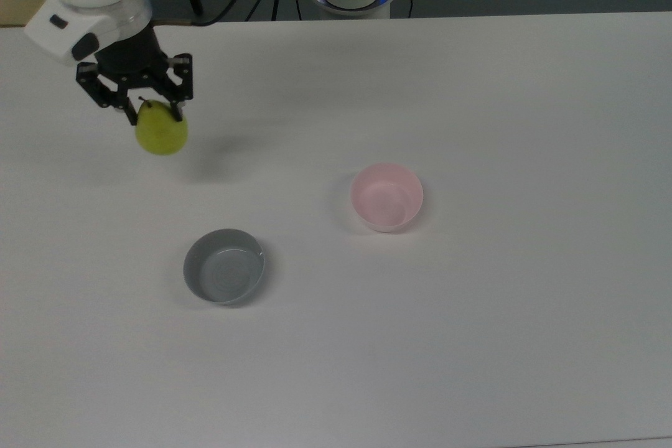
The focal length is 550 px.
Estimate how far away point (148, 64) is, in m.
0.666
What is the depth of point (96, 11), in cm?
57.3
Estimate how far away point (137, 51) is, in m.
0.641
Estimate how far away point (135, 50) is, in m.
0.640
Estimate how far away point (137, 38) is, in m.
0.633
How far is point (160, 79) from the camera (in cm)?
71.3
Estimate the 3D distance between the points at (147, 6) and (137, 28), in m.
0.029
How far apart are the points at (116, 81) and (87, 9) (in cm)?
14.3
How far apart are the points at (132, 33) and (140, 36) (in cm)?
2.1
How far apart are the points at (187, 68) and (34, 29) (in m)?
0.170
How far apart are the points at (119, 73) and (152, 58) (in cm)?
4.2
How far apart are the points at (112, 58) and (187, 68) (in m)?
0.090
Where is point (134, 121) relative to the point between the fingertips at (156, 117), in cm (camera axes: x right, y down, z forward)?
-2.5, 0.7, -1.5
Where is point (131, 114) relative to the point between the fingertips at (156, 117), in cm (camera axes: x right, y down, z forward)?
-2.3, 0.0, -2.5
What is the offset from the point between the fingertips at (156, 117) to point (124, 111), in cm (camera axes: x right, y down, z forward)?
-2.6, -0.1, -3.8
